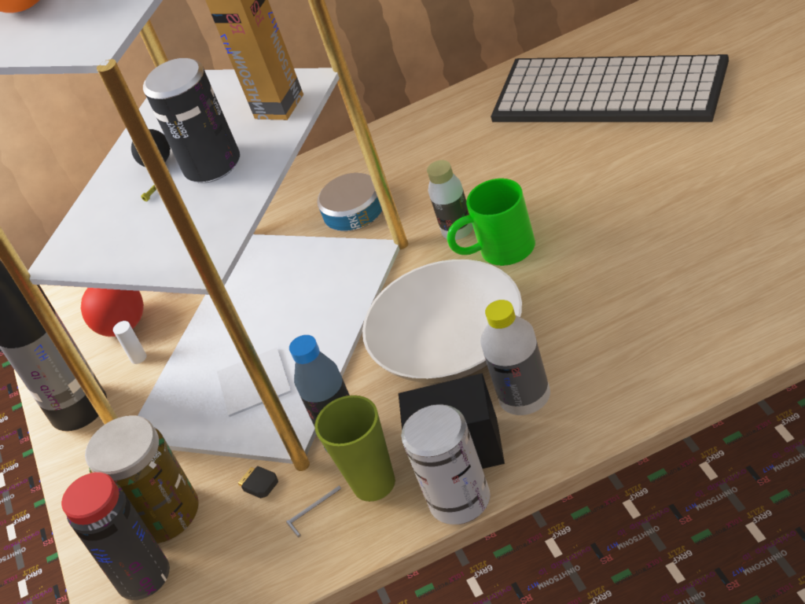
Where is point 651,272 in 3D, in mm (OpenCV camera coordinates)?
(291, -34, 1605)

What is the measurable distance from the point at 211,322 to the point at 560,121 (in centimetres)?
53.9

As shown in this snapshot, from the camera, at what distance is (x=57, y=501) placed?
1590 mm

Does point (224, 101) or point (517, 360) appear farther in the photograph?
point (224, 101)

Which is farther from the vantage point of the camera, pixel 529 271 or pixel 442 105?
pixel 442 105

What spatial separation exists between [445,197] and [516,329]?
0.998ft

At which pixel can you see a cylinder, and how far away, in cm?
[130,342], 169.8 cm

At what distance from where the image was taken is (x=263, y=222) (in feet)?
6.099

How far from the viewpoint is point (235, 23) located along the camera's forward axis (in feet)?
4.715

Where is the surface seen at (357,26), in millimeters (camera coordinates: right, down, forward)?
(-65, -397, 1973)

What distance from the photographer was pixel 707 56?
1844mm

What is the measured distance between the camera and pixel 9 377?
9.948 feet

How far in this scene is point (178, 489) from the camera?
1.478m

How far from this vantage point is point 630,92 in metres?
1.827

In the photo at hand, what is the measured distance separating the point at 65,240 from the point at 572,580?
117.5 centimetres

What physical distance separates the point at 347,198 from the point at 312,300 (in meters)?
0.162

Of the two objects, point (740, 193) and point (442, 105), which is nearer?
point (740, 193)

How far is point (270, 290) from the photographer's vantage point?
174.4 cm
